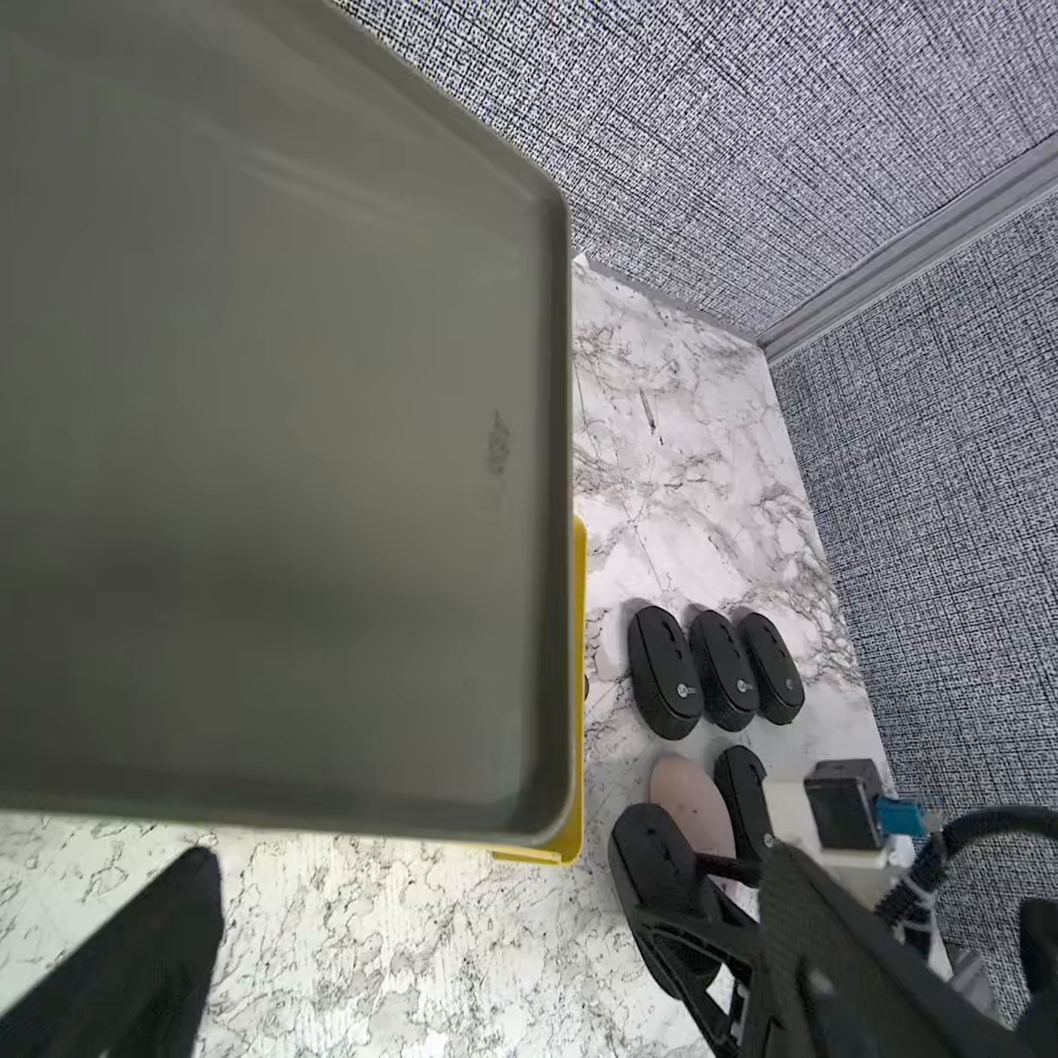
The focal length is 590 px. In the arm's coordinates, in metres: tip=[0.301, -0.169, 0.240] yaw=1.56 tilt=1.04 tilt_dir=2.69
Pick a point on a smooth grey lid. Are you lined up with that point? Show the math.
Smooth grey lid: pixel (95, 324)
Spot straight below the gripper: (398, 861)
Offset right in the image ≈ -0.071 m
Offset up in the image ≈ 0.088 m
Image right, in the arm's axes = (cos(yaw), sin(yaw)) = (cos(1.56), sin(1.56)) = (0.011, 1.000)
Image up, in the arm's axes = (-sin(yaw), cos(yaw)) = (-1.000, 0.011)
Move = offset right × image right + offset up × image up = -0.071 × (0.011, 1.000) + 0.088 × (-1.000, 0.011) = (-0.089, -0.070) m
New position = tip + move = (0.301, -0.169) + (-0.089, -0.070) = (0.212, -0.239) m
Length of the move = √((-0.089)² + (-0.070)²) = 0.113 m
Lined up (within 0.02 m)? 0.113 ≥ 0.02, so no
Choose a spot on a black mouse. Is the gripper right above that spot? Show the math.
Black mouse: pixel (659, 655)
Spot straight below the gripper: (398, 861)
Offset right in the image ≈ 0.312 m
Offset up in the image ≈ 0.114 m
Image right, in the arm's axes = (cos(yaw), sin(yaw)) = (cos(1.56), sin(1.56)) = (0.011, 1.000)
Image up, in the arm's axes = (-sin(yaw), cos(yaw)) = (-1.000, 0.011)
Move = offset right × image right + offset up × image up = 0.312 × (0.011, 1.000) + 0.114 × (-1.000, 0.011) = (-0.111, 0.313) m
New position = tip + move = (0.301, -0.169) + (-0.111, 0.313) = (0.190, 0.144) m
Length of the move = √((-0.111)² + 0.313²) = 0.332 m
Lined up (within 0.02 m)? 0.332 ≥ 0.02, so no
